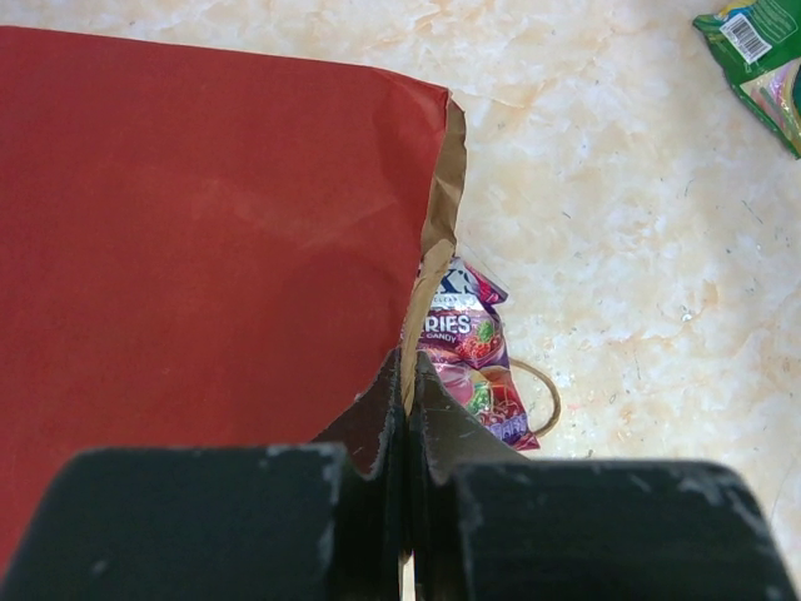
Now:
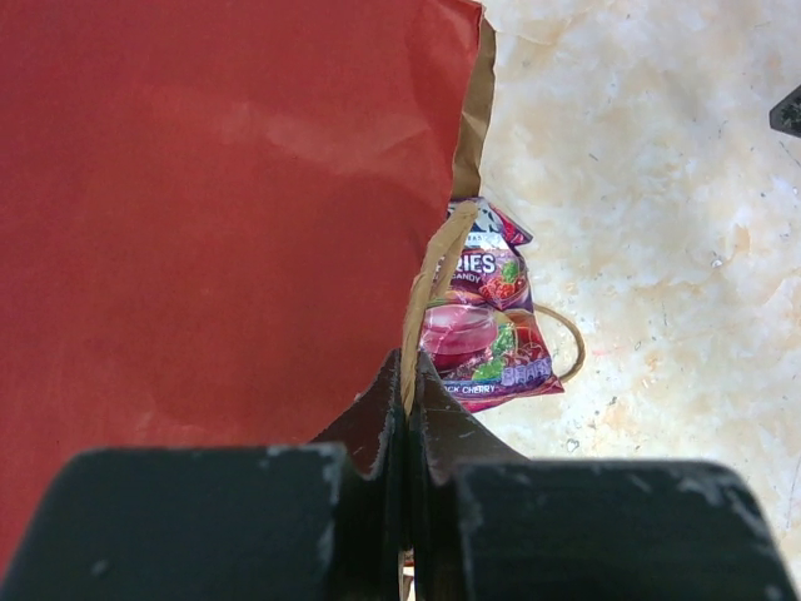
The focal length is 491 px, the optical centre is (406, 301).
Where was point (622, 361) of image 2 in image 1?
[597, 414]
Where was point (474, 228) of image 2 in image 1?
[450, 290]
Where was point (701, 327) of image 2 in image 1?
[673, 380]
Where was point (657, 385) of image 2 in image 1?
[632, 437]
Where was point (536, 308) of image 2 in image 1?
[512, 363]
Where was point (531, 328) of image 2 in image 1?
[506, 386]
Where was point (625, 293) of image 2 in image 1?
[599, 347]
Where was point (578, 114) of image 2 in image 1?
[551, 174]
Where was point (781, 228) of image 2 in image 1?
[747, 283]
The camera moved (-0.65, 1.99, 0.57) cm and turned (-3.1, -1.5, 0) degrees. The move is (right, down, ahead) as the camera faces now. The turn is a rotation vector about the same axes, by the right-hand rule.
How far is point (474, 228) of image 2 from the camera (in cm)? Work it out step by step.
Match in image 1: (450, 290)
Lens distortion: small
Corrected for the turn = (450, 290) rotated by (3.1, 1.5, 0) degrees = (463, 263)
Parallax in y = 263 - 228 = 35 px
Pixels from centre = 263 - 301 = -38 px
Depth = (focal length * move down - pixels from centre * move ahead) / parallax = (491 * 1.99 - (-38) * 0.57) / 35 = (977.09 - (-21.66)) / 35 = 998.75 / 35 = 28.5 cm
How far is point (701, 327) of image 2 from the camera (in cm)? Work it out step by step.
Match in image 1: (673, 380)
Lens distortion: small
Corrected for the turn = (673, 380) rotated by (3.1, 1.5, 0) degrees = (688, 354)
Parallax in y = 354 - 327 = 27 px
Pixels from centre = 354 - 301 = 53 px
Depth = (focal length * move down - pixels from centre * move ahead) / parallax = (491 * 1.99 - 53 * 0.57) / 27 = (977.09 - 30.21) / 27 = 946.88 / 27 = 35.1 cm
